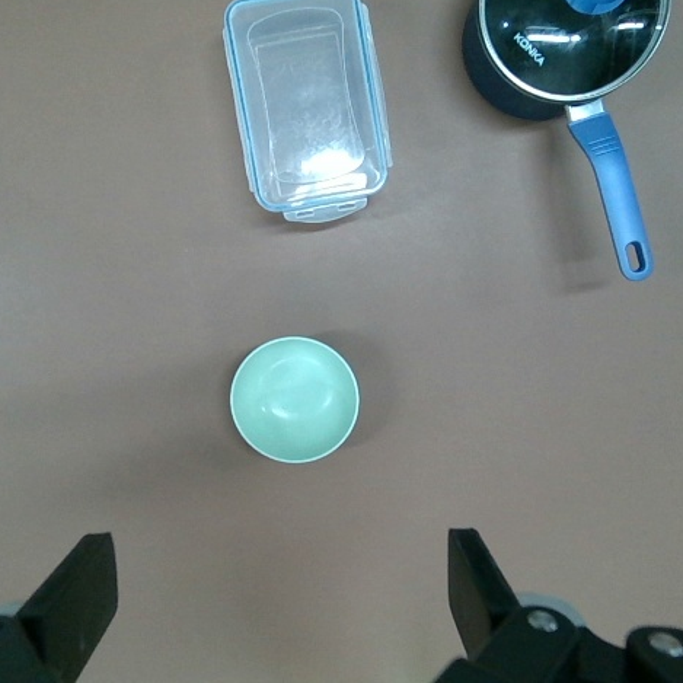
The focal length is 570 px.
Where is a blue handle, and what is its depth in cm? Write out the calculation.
Position in the image: (596, 133)
Edges: (588, 117), (647, 277)
Span in the image = √((647 - 588)² + (277 - 117)²) = 171 px
Real span ≈ 16.2 cm
Distance = focal length · real span / span in the image = 570 · 16.2 / 171 = 54.0 cm
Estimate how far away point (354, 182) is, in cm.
55.9
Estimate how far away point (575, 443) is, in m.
0.63
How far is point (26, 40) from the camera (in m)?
0.60
